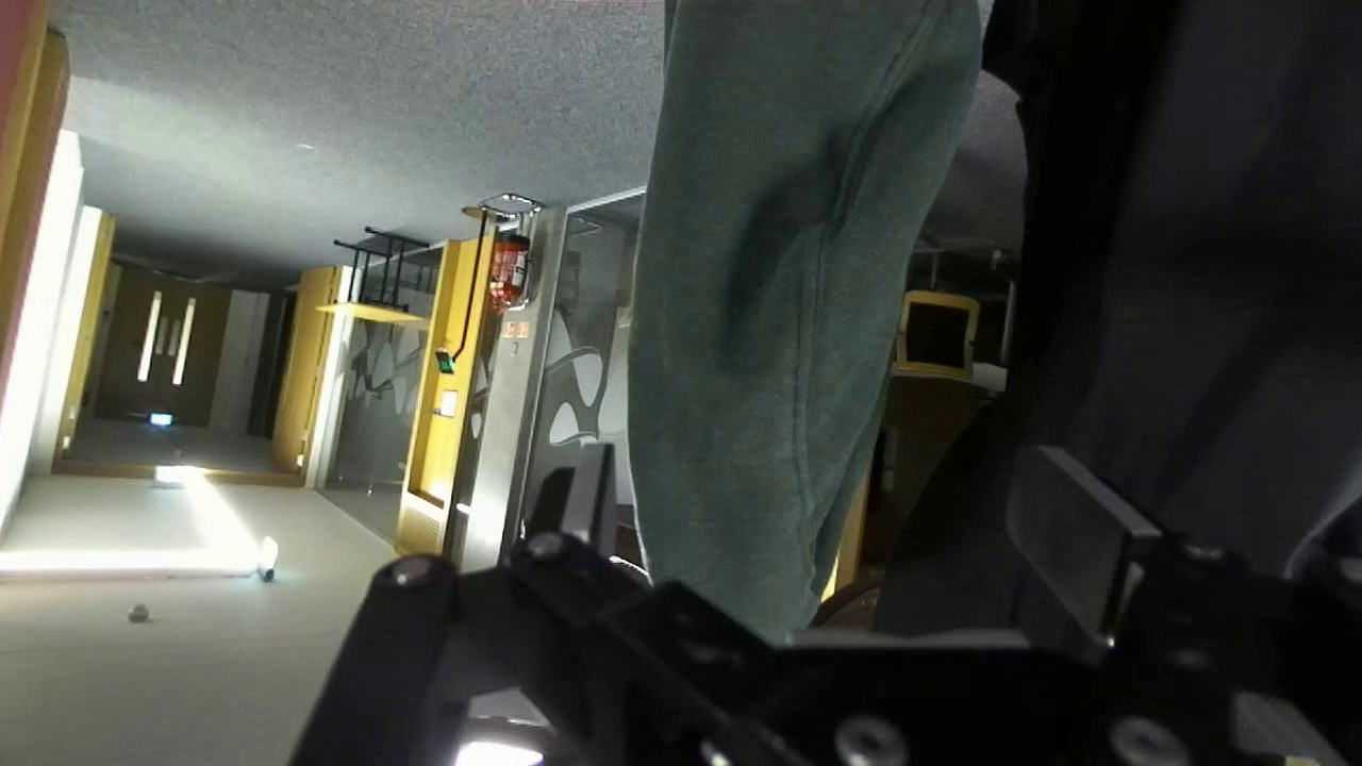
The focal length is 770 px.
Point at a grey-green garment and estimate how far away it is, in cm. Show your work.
Pixel: (820, 88)
Edge pixels: (635, 288), (896, 322)
Span in the image = √((896 − 635)² + (322 − 288)²) = 263 px
Real span ≈ 8.1 cm
Depth = focal length × real span ÷ span in the image = 770 × 8.1 ÷ 263 = 23.7 cm
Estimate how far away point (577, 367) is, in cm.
500.8
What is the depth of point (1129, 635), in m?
0.094
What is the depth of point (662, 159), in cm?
23.0
